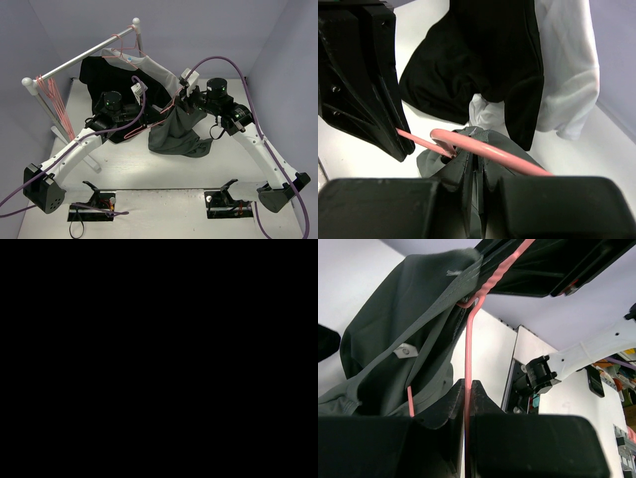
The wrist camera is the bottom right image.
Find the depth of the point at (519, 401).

56.6 cm

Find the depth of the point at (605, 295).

61.4 cm

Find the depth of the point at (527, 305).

71.6 cm

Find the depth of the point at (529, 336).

76.7 cm

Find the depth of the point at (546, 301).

68.5 cm

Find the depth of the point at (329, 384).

36.7 cm

